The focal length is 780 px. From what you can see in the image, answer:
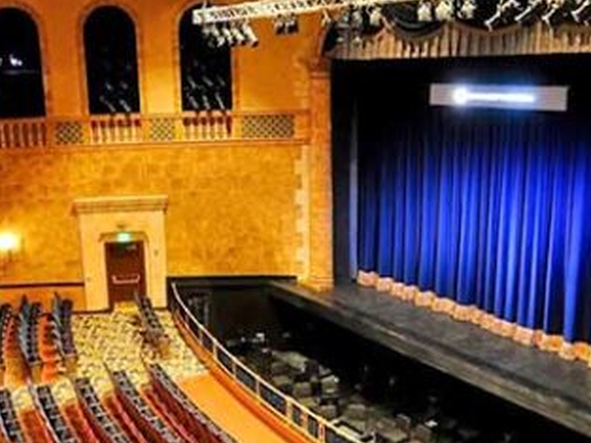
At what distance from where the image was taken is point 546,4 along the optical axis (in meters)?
8.74

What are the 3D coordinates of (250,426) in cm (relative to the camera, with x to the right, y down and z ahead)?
(-59, 263, 994)

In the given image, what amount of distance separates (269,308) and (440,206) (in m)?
3.52

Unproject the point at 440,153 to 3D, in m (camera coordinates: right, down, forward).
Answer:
(2.24, -1.06, 12.49)

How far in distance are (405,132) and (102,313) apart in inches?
241

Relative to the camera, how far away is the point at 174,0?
43.9 feet

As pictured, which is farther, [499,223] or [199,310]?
[199,310]

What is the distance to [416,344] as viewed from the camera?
432 inches

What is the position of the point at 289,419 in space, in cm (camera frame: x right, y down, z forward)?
(-9, 247, 975)

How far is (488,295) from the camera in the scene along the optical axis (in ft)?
38.7

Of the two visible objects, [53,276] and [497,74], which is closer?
[497,74]

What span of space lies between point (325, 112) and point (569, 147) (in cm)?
400

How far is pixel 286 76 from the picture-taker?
43.5ft

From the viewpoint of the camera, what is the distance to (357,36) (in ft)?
37.9

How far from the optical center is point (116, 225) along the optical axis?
533 inches

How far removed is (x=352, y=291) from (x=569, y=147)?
433 cm

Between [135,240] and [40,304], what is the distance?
2.05 meters

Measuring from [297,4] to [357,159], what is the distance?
456 cm

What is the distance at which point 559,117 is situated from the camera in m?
10.7

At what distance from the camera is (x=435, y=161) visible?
12594 mm
